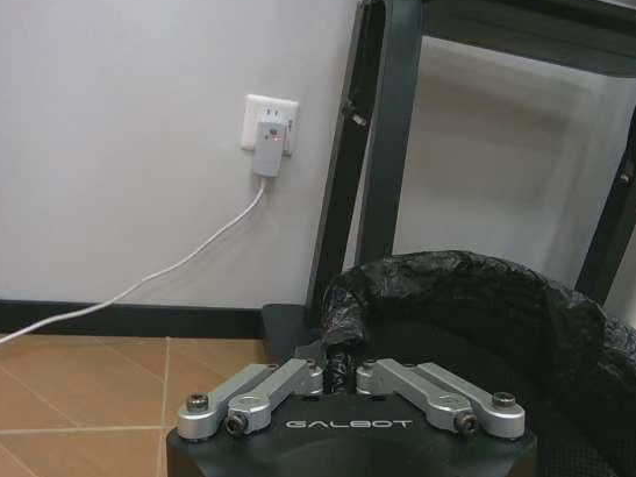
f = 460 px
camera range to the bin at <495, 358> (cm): 27.2
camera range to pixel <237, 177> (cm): 75.2
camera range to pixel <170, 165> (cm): 72.1
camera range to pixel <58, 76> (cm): 64.3
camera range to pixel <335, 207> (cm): 68.3
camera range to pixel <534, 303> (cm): 25.8
